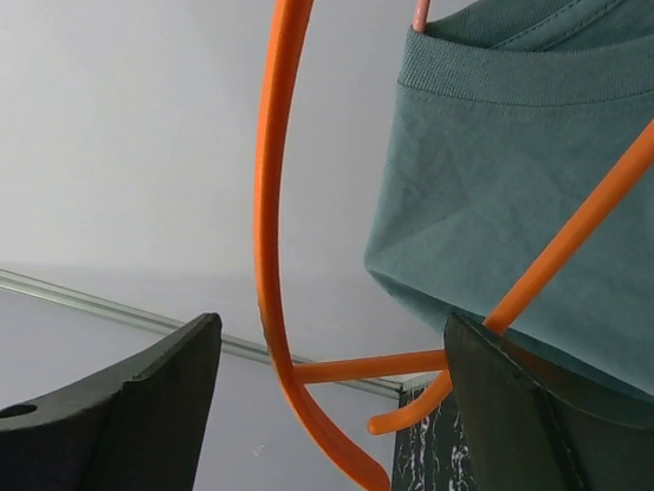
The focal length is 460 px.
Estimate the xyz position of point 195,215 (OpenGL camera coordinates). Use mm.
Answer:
(-168, 38, -599)

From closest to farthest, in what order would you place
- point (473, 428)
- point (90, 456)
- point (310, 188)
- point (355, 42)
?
point (90, 456) < point (473, 428) < point (355, 42) < point (310, 188)

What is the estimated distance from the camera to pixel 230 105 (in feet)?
1.421

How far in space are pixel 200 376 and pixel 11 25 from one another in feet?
1.415

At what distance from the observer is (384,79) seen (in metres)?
0.370

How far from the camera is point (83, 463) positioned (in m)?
0.068

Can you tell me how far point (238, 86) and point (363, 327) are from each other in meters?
0.512

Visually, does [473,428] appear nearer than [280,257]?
Yes

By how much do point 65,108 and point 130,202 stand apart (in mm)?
151

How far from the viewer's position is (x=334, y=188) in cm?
49.7

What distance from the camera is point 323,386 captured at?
101.5 centimetres

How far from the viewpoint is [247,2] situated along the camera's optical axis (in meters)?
0.346

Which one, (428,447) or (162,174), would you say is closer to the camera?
(162,174)

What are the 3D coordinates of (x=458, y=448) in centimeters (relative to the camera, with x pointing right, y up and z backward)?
(22.1, -34.3, -75.9)

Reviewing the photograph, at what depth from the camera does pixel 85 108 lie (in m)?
0.474

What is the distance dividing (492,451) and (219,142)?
428 millimetres

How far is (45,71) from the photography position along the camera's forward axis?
0.444 meters

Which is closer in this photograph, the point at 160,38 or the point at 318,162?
the point at 160,38

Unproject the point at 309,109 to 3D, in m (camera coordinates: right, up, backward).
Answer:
(-0.015, 0.119, -0.412)

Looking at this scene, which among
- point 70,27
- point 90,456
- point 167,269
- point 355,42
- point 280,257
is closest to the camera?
point 90,456

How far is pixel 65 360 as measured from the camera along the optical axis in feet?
2.845

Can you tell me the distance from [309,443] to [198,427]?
0.907 meters

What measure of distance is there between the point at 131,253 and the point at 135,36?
408 millimetres
